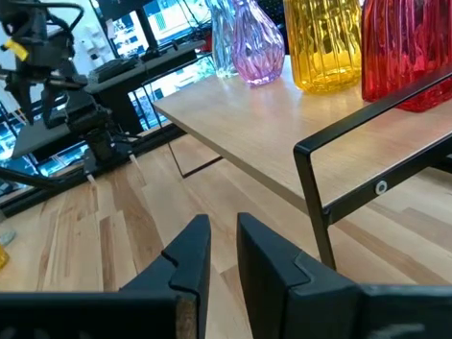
If someone wants to set a spoon beside the ribbed purple vase seen at column 258, row 47 on the side opposite the gripper, which side, left or right, in the camera's view should they use?
Right
If the image's left-right axis were reversed, which side of the red vase seen at column 420, row 33 would the ribbed purple vase seen at column 258, row 47 be on: left or right?
Right
Does the left side of the frame lie nearer to the red vase seen at column 420, row 33 than the right side does?
No
